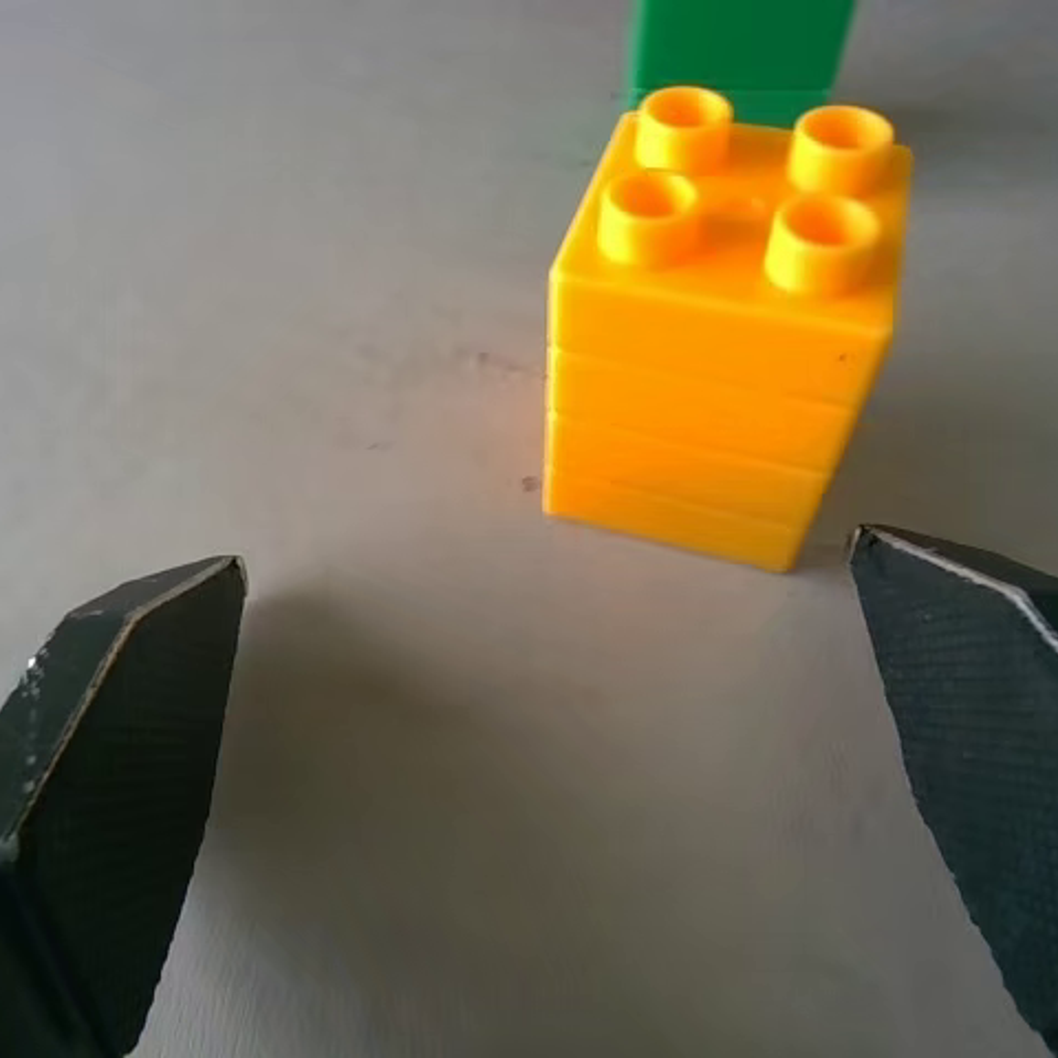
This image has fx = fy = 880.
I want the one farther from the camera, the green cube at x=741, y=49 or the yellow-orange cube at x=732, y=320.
green cube
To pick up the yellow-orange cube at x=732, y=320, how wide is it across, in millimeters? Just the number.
32
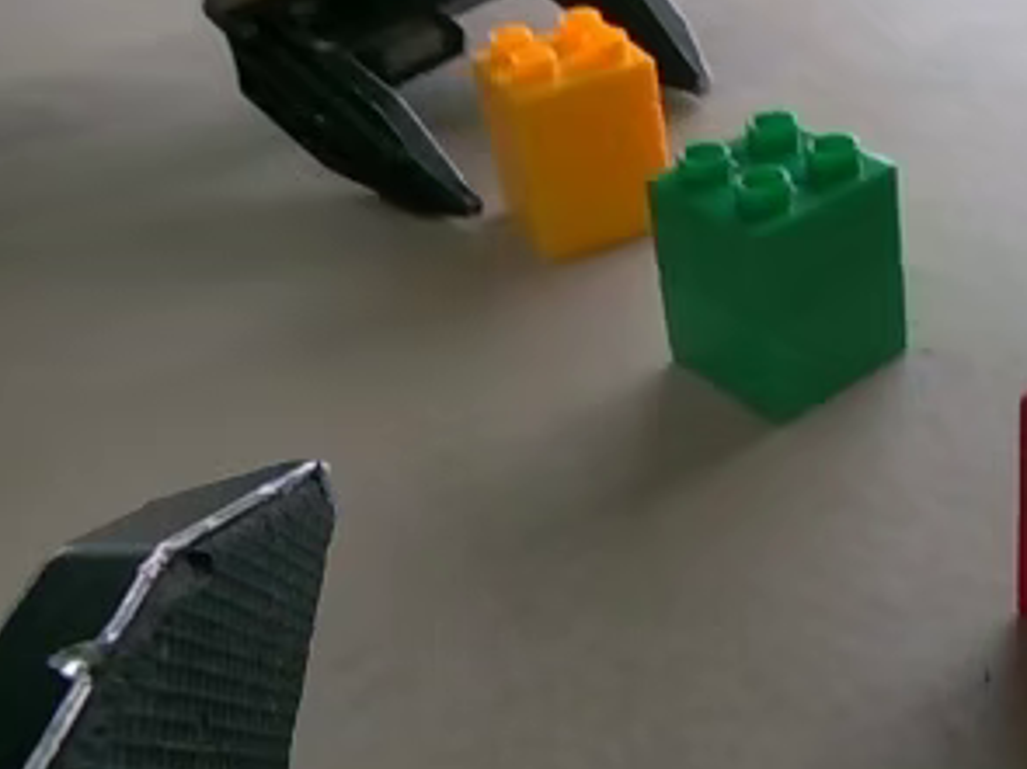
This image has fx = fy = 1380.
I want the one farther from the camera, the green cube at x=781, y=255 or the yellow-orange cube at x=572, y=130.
yellow-orange cube
